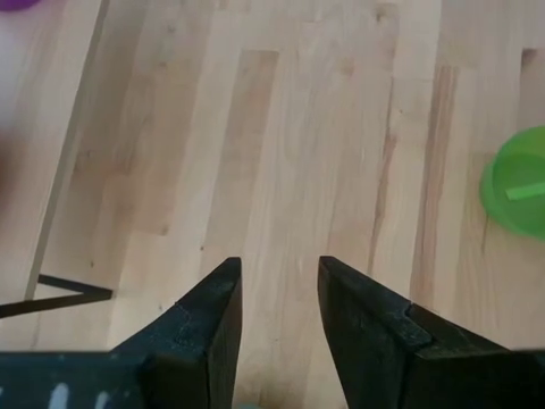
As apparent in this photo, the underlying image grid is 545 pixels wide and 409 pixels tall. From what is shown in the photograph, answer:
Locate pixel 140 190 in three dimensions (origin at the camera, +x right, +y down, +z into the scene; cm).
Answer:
(-16.3, -1.8, 44.4)

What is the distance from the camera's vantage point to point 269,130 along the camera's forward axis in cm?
44.7

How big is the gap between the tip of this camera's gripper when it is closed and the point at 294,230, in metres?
0.32

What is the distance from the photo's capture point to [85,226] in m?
0.44

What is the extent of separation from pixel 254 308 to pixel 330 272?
0.34 m

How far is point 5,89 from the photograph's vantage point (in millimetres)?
312

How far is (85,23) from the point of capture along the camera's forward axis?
0.32 meters

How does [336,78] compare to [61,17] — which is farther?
[336,78]

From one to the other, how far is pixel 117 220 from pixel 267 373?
25.0 cm

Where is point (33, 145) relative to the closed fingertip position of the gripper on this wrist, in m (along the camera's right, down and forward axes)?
(-0.209, -0.070, 0.193)

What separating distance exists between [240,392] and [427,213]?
11.34 inches

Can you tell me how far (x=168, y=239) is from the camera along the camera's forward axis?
432 mm

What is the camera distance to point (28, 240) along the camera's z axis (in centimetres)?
29.0

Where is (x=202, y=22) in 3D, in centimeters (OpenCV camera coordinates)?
(-9.2, -23.9, 47.7)

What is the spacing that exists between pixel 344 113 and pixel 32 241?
0.35 meters

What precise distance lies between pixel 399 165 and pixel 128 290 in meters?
0.35

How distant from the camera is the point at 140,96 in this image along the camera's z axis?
0.47 metres

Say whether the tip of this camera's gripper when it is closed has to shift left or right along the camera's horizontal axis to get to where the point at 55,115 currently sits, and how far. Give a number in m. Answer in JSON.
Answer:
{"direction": "left", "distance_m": 0.192}

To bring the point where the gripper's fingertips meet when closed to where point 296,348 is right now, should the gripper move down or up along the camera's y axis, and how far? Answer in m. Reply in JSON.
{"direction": "down", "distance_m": 0.138}

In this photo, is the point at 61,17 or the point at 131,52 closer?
the point at 61,17

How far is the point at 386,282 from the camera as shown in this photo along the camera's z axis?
1.349ft

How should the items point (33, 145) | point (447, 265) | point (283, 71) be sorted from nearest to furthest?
point (33, 145) < point (447, 265) < point (283, 71)

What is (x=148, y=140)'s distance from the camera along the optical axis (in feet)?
1.49

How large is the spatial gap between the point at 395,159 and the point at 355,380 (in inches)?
15.06

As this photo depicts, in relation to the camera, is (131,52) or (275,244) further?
(131,52)

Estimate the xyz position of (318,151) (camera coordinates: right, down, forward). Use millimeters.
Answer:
(54, -62, 439)

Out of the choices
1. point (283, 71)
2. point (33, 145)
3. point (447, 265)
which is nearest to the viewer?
point (33, 145)
